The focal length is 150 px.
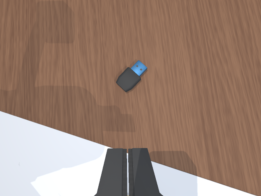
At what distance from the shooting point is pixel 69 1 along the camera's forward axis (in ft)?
0.579

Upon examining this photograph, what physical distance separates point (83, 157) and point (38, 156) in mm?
47

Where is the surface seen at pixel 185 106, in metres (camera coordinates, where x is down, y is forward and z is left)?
(0.008, 0.150, -0.053)

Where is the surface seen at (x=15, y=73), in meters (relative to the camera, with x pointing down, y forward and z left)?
(-0.027, 0.167, 0.128)

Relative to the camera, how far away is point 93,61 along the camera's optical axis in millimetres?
163

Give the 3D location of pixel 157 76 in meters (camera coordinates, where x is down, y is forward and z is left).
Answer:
(-0.021, 0.156, -0.027)

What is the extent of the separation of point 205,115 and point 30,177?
18.0 cm

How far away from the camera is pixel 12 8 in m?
0.181

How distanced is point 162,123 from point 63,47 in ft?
0.437

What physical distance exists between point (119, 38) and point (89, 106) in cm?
7.9

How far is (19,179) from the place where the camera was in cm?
14.9

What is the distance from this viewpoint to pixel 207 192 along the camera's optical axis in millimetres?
137

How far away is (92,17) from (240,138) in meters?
0.193

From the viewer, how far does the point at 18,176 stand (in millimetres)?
149

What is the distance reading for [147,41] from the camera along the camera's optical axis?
16.3cm

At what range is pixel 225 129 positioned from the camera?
0.475ft

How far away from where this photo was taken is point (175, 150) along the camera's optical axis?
0.145m
